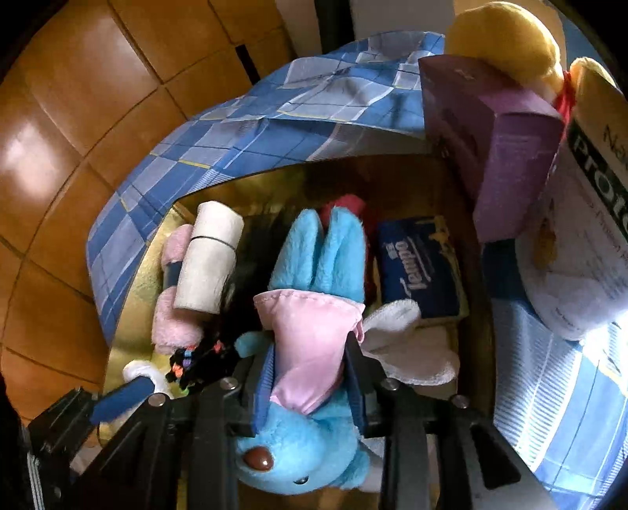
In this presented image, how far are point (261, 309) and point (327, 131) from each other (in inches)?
10.51

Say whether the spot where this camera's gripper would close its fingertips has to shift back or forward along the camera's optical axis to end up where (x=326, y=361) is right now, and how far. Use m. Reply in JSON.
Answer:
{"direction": "back", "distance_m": 0.032}

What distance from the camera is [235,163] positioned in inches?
12.58

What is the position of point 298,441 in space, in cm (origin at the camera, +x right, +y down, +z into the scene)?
(-0.4, 6.4, 7.6)

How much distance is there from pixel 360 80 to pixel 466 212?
1.271 ft

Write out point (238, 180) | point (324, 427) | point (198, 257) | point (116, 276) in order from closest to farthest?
point (324, 427), point (198, 257), point (238, 180), point (116, 276)

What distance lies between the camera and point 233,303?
164 millimetres

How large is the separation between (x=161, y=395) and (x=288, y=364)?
0.180 ft

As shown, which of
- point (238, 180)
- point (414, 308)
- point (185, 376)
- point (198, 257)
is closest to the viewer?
point (414, 308)

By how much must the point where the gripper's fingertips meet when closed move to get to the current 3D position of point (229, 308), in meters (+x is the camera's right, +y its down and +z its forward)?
(-0.057, -0.012, 0.034)

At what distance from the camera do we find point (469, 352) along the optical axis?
10.7cm

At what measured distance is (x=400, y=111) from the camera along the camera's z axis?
0.861ft

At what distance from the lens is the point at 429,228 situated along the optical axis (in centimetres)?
14.3

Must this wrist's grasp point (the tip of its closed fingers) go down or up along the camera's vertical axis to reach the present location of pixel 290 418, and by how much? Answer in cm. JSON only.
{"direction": "down", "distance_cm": 2.0}

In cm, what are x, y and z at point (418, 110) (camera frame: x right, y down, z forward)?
(15.2, -22.7, 25.1)

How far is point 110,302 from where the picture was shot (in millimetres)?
275

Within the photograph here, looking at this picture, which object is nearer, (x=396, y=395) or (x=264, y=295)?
(x=396, y=395)

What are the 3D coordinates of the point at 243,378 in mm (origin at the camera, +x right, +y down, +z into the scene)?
(-24, 39, 82)

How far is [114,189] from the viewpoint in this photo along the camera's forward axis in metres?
0.595

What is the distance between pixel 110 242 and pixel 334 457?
0.530 meters

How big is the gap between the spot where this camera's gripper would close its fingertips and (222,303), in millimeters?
76

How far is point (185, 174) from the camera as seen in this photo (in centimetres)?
36.9

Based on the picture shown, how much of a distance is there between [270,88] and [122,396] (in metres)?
0.692

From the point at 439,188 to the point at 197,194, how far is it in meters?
0.229

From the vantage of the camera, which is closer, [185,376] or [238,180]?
[185,376]

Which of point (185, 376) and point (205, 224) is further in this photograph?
point (205, 224)

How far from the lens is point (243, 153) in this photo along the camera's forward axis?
325 millimetres
